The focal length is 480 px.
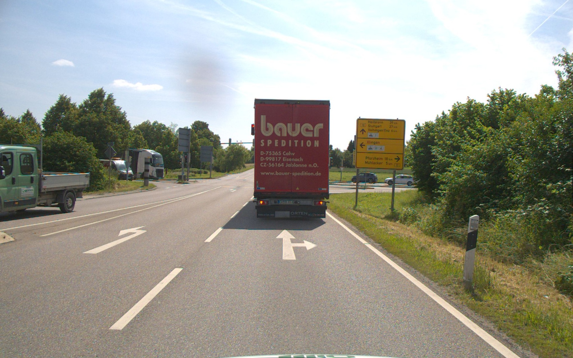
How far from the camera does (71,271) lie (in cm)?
725

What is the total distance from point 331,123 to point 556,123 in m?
6.55

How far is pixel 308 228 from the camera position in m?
14.1

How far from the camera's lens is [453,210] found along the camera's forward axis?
1557 centimetres

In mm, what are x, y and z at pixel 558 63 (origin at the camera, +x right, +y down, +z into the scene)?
(8997, -3593, 16205)

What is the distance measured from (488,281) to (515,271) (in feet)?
12.3

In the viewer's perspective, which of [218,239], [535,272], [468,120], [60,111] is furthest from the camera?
[60,111]

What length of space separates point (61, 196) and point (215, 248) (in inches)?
396

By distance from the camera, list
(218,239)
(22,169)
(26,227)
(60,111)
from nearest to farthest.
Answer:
1. (218,239)
2. (26,227)
3. (22,169)
4. (60,111)

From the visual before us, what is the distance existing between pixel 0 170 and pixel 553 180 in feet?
48.6

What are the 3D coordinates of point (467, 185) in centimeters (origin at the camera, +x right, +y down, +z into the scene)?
(567, 29, 1545)

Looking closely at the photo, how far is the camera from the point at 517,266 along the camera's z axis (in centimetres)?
1027

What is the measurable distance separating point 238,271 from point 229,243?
3341mm

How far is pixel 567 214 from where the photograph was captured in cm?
1034

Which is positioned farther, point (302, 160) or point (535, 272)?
point (302, 160)

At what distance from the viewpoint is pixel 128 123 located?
183ft

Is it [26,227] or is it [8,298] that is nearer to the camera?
[8,298]

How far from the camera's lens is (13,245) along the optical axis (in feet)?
30.7

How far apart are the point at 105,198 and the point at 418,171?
17058mm

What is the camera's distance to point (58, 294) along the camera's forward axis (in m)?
5.91

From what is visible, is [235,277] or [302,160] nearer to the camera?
[235,277]

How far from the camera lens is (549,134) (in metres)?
12.5

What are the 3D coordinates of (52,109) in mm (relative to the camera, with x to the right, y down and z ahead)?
(-27854, -7416, 56196)
